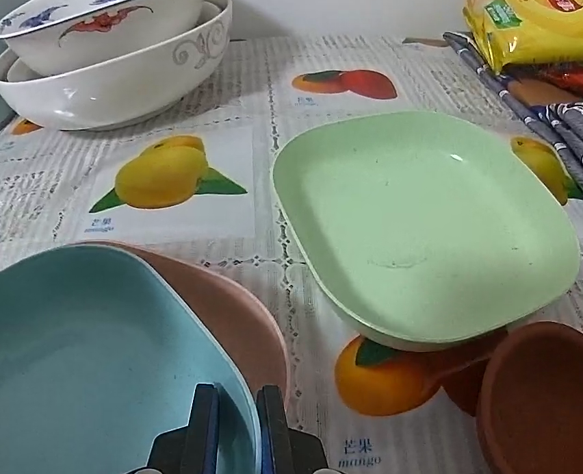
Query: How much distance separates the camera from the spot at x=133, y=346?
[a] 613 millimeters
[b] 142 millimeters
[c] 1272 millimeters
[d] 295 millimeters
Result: [b] 142 millimeters
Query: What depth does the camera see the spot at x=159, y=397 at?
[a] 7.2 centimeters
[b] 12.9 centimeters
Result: [b] 12.9 centimeters
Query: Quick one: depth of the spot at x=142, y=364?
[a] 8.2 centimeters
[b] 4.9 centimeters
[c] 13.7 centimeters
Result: [c] 13.7 centimeters
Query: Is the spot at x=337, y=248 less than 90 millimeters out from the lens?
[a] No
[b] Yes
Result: [a] No
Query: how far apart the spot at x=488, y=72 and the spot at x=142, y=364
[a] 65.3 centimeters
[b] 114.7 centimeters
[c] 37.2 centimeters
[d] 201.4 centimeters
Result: [c] 37.2 centimeters
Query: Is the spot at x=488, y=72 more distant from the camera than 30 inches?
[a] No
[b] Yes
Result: [a] No
